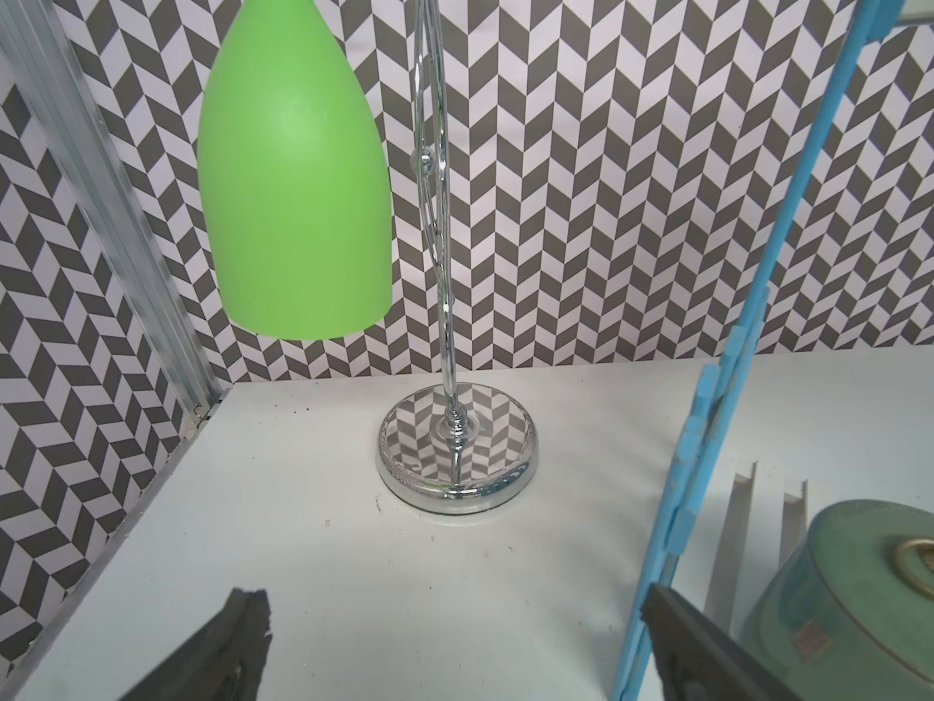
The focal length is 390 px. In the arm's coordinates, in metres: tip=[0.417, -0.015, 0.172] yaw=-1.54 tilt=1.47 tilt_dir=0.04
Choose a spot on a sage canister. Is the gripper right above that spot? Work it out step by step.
Sage canister: pixel (873, 594)
Going straight down, the gripper lands: below the picture
Error right in the picture ≈ 0.166 m
Error up in the picture ≈ 0.032 m
Picture right, in the arm's axes = (cos(yaw), sin(yaw)) = (cos(-1.54), sin(-1.54)) = (0.031, -1.000)
Picture up, in the arm's axes = (-sin(yaw), cos(yaw)) = (1.000, 0.031)
Move = error right × picture right + error up × picture up = 0.166 × (0.031, -1.000) + 0.032 × (1.000, 0.031) = (0.037, -0.165) m
Target = tip + move = (0.417, -0.015) + (0.037, -0.165) = (0.454, -0.180) m
Length of the move = √(0.037² + (-0.165)²) = 0.169 m
Lined up (within 0.02 m)? 0.169 ≥ 0.02, so no
